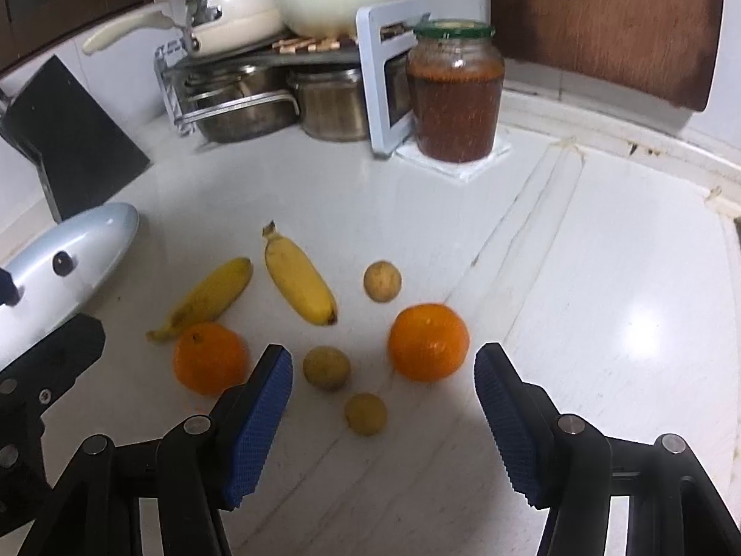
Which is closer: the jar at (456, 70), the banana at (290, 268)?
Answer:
The banana.
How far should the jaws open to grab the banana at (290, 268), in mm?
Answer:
~31 millimeters.
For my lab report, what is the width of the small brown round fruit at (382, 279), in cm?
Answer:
~2.6 centimeters.
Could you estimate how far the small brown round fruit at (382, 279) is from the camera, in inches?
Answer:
~9.8 inches.
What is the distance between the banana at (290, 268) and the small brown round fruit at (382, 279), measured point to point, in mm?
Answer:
~65 millimeters.
